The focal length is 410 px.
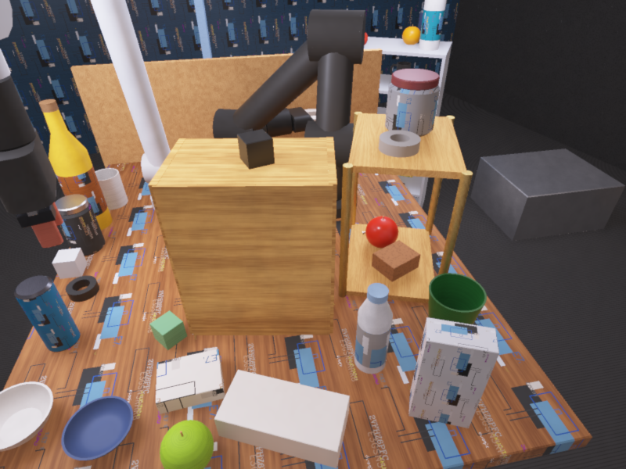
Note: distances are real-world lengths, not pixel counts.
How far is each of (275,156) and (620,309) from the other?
182.5cm

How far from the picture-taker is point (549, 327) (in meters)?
1.665

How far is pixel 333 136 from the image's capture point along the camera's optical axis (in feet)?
2.989

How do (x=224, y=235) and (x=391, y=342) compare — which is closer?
(x=224, y=235)

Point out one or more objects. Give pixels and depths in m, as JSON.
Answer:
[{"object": "jar", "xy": [412, 101], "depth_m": 0.674}, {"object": "cup", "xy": [455, 298], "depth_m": 0.722}, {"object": "box", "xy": [395, 260], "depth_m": 0.809}]

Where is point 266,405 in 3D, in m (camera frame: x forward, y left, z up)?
(0.566, 0.064, -0.236)

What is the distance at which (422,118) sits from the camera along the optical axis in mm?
691

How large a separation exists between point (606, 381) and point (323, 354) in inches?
52.45

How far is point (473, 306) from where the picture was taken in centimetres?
69.6

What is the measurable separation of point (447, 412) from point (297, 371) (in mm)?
232

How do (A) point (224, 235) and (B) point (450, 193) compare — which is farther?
(B) point (450, 193)

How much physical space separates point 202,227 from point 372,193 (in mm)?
622

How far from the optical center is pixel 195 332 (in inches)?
28.33

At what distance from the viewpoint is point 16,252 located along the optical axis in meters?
2.098

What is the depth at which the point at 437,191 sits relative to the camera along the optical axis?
34.76 inches

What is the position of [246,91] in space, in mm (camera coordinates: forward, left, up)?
(1214, 198, 423)

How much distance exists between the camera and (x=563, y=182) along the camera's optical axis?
2.072 m
